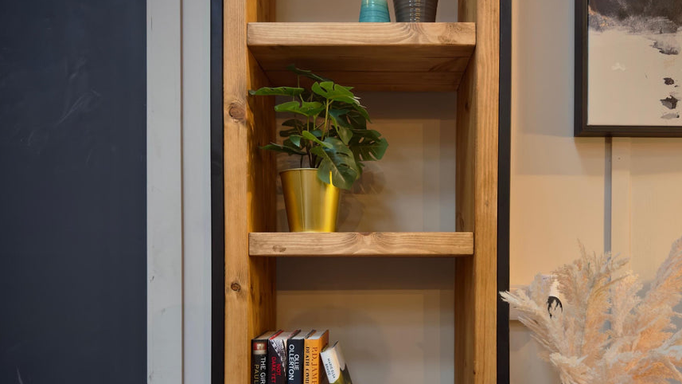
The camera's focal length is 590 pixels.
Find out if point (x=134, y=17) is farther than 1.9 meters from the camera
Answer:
No.
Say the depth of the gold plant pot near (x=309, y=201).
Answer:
Approx. 1.06 meters.
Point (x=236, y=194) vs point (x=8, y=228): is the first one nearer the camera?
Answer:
Yes.
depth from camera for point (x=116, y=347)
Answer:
Approx. 1.32 meters.
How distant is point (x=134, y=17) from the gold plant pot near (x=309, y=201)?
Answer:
Approx. 0.66 meters.
